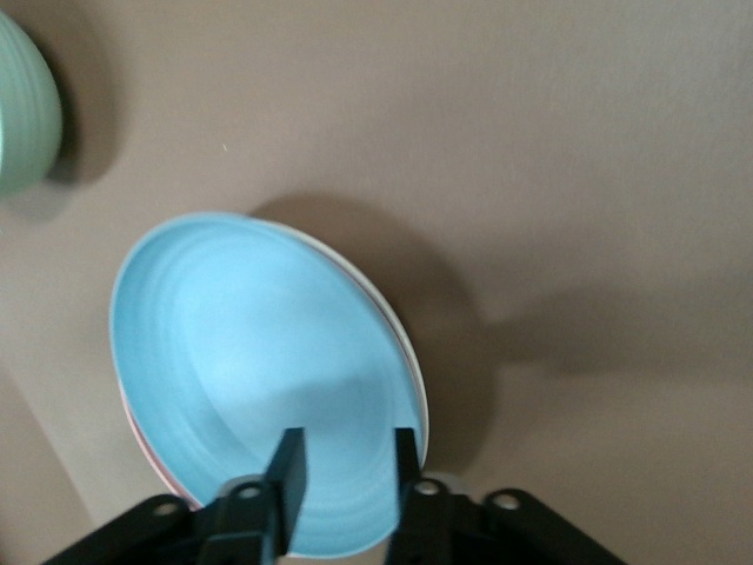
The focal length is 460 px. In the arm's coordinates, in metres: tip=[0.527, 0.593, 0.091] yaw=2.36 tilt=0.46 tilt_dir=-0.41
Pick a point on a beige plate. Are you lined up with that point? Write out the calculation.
Beige plate: at (417, 378)
Spot straight below the gripper: (417, 366)
Gap right in the image ~ 0.011 m
Gap up in the image ~ 0.011 m, after correcting for the viewing angle (in raw pixels, the point is below the landing spot)
Image right, in the arm's axes = (cos(yaw), sin(yaw)) = (cos(2.36), sin(2.36)) = (-0.710, 0.704)
Image up, in the arm's axes = (-sin(yaw), cos(yaw)) = (-0.704, -0.710)
Move = gap right * image right + gap up * image up = 0.011 * (-0.710, 0.704) + 0.011 * (-0.704, -0.710) = (-0.016, 0.000) m
Goal = tip + move = (0.527, 0.593) + (-0.016, 0.000) = (0.511, 0.593) m
Distance to move = sqrt((-0.016)**2 + 0.000**2) = 0.016 m
Lined up (within 0.02 m)? 0.016 < 0.02, so yes
